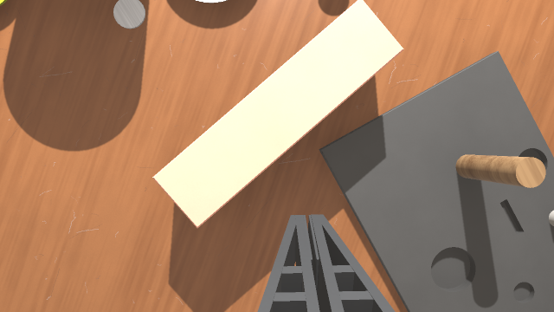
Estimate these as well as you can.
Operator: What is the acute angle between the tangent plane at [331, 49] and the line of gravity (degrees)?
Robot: 90 degrees
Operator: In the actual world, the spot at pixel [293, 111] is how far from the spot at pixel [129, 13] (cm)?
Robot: 15 cm
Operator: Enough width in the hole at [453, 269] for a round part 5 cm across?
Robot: nope
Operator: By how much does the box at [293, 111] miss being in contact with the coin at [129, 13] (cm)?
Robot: 10 cm
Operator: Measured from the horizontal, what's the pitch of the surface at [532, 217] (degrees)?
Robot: 0 degrees
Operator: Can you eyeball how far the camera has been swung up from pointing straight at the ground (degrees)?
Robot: 2 degrees
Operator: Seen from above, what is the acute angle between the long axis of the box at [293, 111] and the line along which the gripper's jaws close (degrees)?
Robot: 40 degrees
